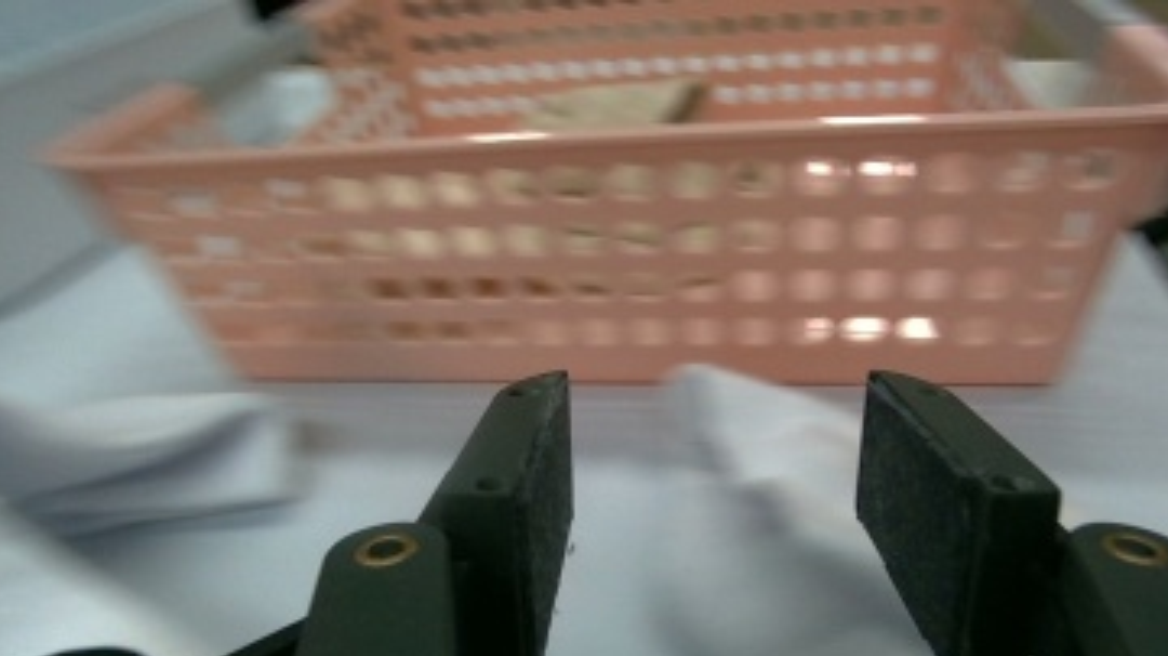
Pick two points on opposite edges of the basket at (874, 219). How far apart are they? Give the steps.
Actual size ≈ 27.1 cm
Edges: (89, 191), (1163, 191)
Size in pixels = 1163 - 89 = 1074 px
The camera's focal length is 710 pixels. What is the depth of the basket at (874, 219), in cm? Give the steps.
Distance from the camera = focal length * actual size / size in pixels = 710 * 27.1 / 1074 = 17.9 cm
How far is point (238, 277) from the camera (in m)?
0.205
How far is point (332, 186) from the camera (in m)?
0.180
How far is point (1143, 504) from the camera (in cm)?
17.0
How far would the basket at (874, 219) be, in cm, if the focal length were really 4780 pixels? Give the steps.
Distance from the camera = focal length * actual size / size in pixels = 4780 * 27.1 / 1074 = 120.6 cm
